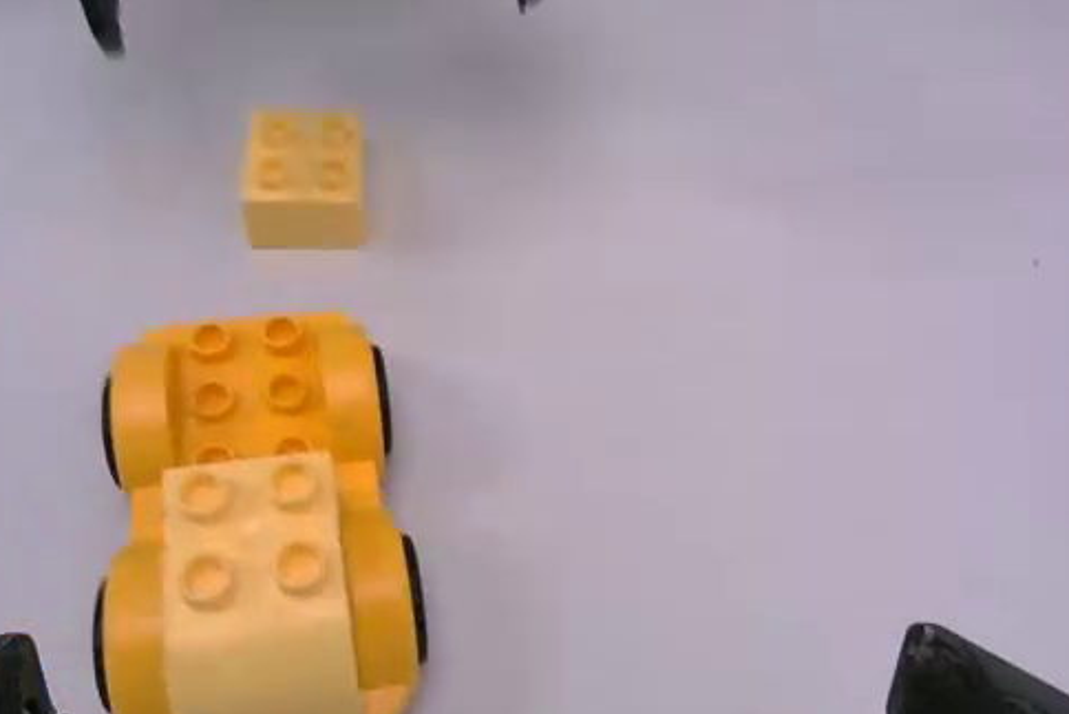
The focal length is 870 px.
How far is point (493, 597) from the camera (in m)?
0.20
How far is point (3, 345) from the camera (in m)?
0.22
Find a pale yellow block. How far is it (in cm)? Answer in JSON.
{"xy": [259, 655], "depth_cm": 14.7}
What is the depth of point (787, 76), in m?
0.31
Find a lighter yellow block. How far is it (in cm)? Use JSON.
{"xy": [303, 162], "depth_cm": 23.8}
